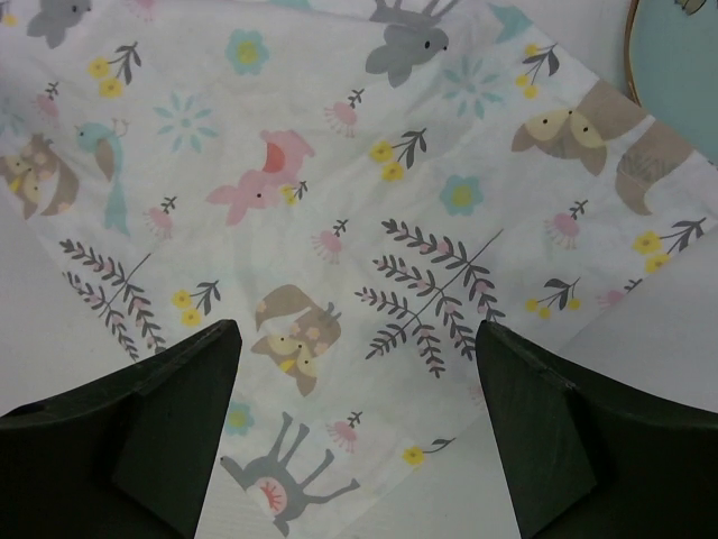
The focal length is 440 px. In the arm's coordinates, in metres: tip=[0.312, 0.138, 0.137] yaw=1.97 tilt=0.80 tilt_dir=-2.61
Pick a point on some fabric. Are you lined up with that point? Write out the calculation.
Fabric: pixel (365, 179)
Where the gripper would land if it went straight down: (386, 287)
Error right in the image ≈ -0.014 m
Error up in the image ≈ 0.069 m
Image right, in the arm's axes = (cos(yaw), sin(yaw)) = (cos(1.97), sin(1.97)) = (-0.389, 0.921)
Image up, in the arm's axes = (-sin(yaw), cos(yaw)) = (-0.921, -0.389)
Move = error right × image right + error up × image up = -0.014 × (-0.389, 0.921) + 0.069 × (-0.921, -0.389) = (-0.058, -0.040) m
New position = tip + move = (0.312, 0.138) + (-0.058, -0.040) = (0.254, 0.098) m
Length of the move = √((-0.058)² + (-0.040)²) = 0.070 m
Lined up (within 0.02 m)? 0.070 ≥ 0.02, so no
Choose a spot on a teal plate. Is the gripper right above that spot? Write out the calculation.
Teal plate: pixel (671, 44)
Where the gripper would land if it went straight down: (386, 287)
Error right in the image ≈ 0.162 m
Error up in the image ≈ 0.140 m
Image right, in the arm's axes = (cos(yaw), sin(yaw)) = (cos(1.97), sin(1.97)) = (-0.389, 0.921)
Image up, in the arm's axes = (-sin(yaw), cos(yaw)) = (-0.921, -0.389)
Move = error right × image right + error up × image up = 0.162 × (-0.389, 0.921) + 0.140 × (-0.921, -0.389) = (-0.192, 0.095) m
New position = tip + move = (0.312, 0.138) + (-0.192, 0.095) = (0.120, 0.233) m
Length of the move = √((-0.192)² + 0.095²) = 0.214 m
Lined up (within 0.02 m)? 0.214 ≥ 0.02, so no
